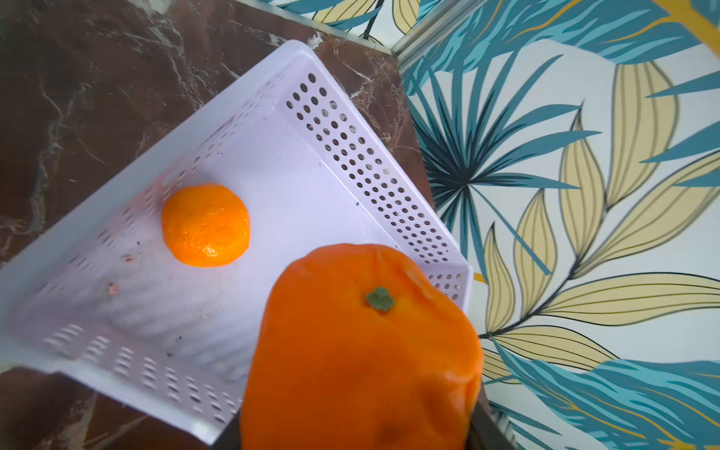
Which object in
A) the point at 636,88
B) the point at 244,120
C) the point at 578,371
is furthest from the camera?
the point at 578,371

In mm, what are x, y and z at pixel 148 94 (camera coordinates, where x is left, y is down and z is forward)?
(177, -102, 212)

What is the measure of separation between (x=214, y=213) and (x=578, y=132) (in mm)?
470

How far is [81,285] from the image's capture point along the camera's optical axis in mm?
162

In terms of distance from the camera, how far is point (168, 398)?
134 millimetres

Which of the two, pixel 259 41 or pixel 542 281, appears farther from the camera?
pixel 542 281

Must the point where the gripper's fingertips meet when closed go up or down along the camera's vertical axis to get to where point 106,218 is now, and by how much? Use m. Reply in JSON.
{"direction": "up", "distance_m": 0.053}

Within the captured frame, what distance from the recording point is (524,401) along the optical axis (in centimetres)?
49.3

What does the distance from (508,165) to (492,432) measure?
455 mm

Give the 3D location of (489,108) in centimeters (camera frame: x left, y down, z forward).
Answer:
(-22.5, -18.8, 43.5)

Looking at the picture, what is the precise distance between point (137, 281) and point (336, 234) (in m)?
0.19

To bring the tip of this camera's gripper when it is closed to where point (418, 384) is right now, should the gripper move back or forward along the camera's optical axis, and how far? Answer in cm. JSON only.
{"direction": "back", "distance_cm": 4.0}

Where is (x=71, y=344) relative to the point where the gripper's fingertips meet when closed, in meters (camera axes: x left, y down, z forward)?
(0.138, 0.003, 0.025)

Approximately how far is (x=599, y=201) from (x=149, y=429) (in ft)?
1.80

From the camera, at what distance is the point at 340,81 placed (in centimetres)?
36.6

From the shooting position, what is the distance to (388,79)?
0.45 metres

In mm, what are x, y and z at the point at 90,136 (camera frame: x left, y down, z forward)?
(197, -60, 184)

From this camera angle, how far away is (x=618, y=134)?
13.07 inches

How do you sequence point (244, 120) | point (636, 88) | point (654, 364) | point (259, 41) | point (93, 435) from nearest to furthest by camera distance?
point (93, 435) < point (244, 120) < point (259, 41) < point (636, 88) < point (654, 364)

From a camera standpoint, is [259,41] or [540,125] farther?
[540,125]

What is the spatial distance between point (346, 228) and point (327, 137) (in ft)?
0.35

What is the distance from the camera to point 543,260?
421mm

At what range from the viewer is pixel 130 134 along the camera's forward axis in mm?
199

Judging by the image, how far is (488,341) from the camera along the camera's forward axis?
52.3cm

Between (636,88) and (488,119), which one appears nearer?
(636,88)

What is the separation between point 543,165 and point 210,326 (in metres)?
0.48

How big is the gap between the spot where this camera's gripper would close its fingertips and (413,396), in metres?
0.04
